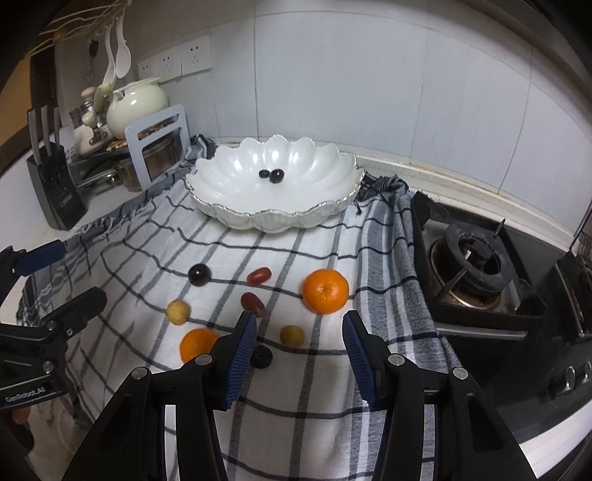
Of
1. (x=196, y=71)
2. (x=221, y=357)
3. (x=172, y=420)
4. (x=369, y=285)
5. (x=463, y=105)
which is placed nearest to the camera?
(x=221, y=357)

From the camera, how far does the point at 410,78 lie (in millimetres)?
294

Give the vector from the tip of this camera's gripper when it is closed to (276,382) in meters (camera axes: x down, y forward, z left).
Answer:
(0.080, 0.054, 0.022)

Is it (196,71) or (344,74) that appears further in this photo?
(196,71)

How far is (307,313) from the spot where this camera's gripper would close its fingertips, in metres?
0.110

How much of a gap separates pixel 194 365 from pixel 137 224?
0.375m

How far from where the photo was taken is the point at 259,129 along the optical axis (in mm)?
456

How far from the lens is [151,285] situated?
0.814 ft

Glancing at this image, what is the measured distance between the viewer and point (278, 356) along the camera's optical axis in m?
0.202

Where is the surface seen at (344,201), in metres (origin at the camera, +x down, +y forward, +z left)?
(-0.068, 0.282, -0.057)

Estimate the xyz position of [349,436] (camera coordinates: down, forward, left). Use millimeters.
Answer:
(146, 137, -40)

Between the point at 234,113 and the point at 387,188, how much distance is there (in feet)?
1.226

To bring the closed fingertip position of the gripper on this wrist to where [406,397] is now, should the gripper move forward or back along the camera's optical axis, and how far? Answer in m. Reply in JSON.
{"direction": "back", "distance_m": 0.074}

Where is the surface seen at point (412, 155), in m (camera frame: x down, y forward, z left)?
(-0.210, 0.409, -0.240)

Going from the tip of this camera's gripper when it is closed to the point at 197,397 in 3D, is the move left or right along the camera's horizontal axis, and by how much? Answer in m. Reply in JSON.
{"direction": "left", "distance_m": 0.033}

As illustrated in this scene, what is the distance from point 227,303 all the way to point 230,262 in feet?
0.202

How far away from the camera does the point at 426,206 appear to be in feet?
0.967

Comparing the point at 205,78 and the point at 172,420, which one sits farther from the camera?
the point at 205,78

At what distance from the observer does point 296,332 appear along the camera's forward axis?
0.669 ft

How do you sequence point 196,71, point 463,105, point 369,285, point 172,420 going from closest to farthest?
point 172,420
point 369,285
point 463,105
point 196,71

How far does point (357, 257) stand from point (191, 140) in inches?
18.91

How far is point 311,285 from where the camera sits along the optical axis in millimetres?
223

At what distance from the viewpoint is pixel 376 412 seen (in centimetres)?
15.1

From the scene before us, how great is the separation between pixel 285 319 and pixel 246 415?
0.107m

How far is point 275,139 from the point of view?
436 mm

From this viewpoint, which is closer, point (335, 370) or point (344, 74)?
point (335, 370)

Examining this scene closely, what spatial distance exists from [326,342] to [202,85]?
57.3 centimetres
